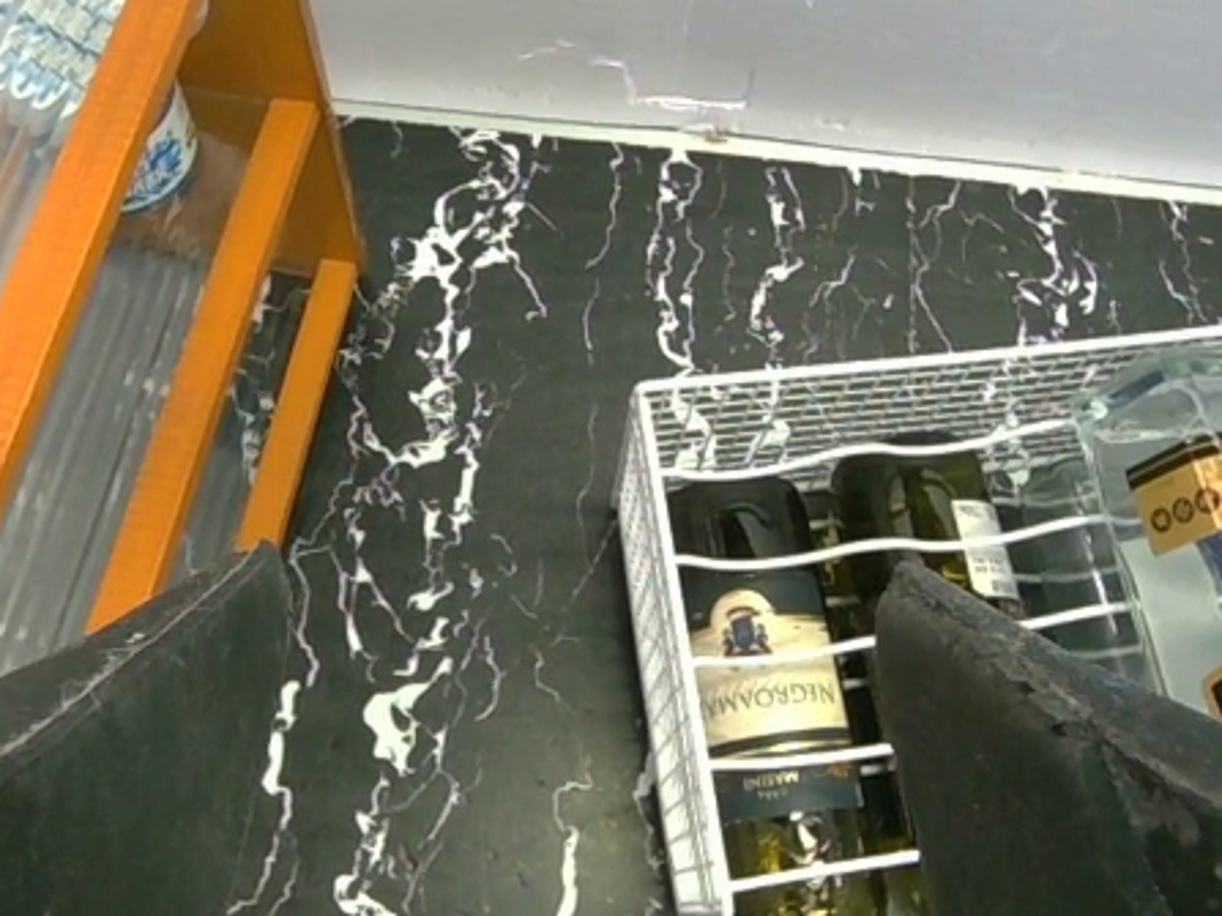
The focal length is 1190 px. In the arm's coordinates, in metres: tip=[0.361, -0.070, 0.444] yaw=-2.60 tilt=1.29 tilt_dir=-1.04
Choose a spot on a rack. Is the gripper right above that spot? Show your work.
Rack: at (772, 422)
Where the gripper would land: (526, 842)
Error right in the picture: about 0.101 m
Error up in the picture: about 0.166 m
Picture right, in the arm's axes = (cos(yaw), sin(yaw)) = (cos(-2.60), sin(-2.60)) = (-0.857, -0.516)
Picture up, in the arm's axes = (-sin(yaw), cos(yaw)) = (0.516, -0.857)
Move = error right * picture right + error up * picture up = 0.101 * (-0.857, -0.516) + 0.166 * (0.516, -0.857) = (-0.001, -0.194) m
Target = tip + move = (0.361, -0.070) + (-0.001, -0.194) = (0.360, -0.264) m
Length of the move = sqrt((-0.001)^2 + (-0.194)^2) = 0.194 m
Lined up (within 0.02 m)? 0.194 >= 0.02, so no
